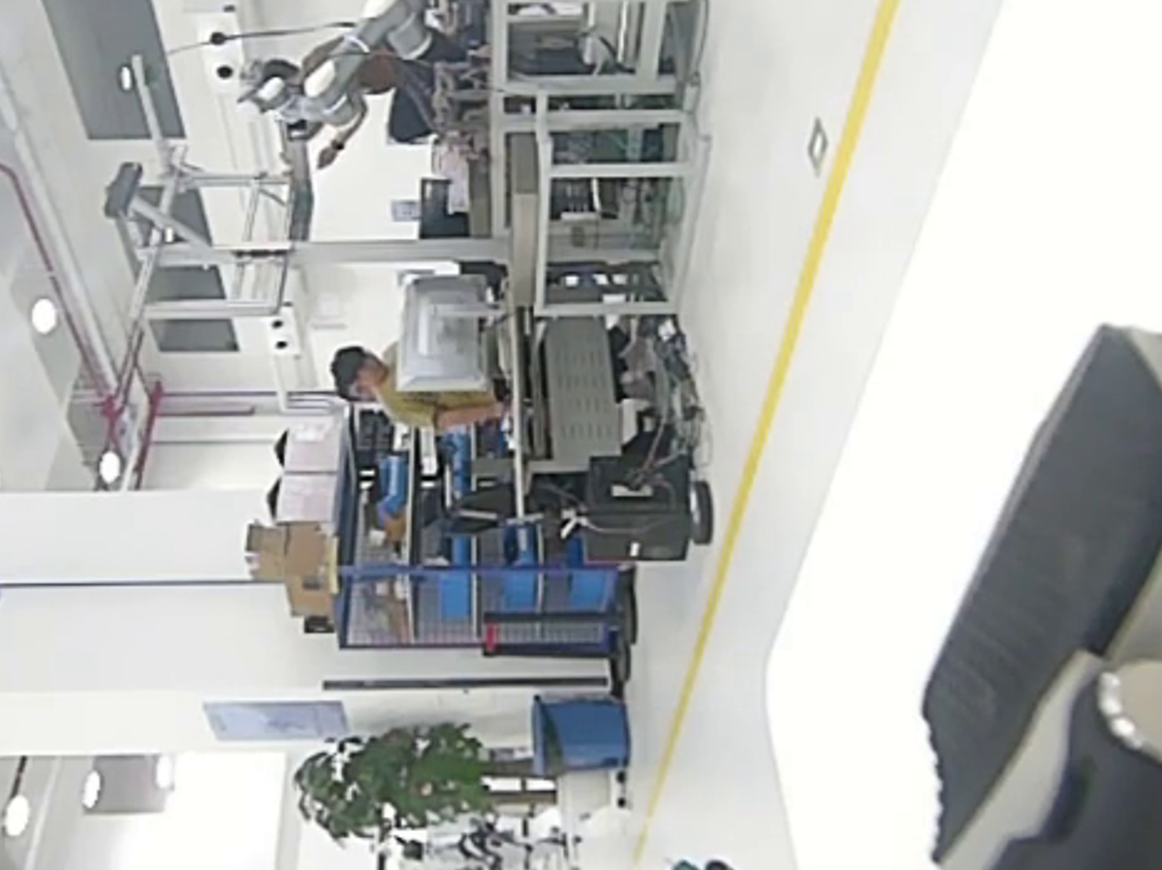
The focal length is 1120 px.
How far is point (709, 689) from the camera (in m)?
4.314
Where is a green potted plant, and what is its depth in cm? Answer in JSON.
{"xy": [390, 781], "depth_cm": 611.9}
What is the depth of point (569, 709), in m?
5.981
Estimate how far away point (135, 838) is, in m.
7.198
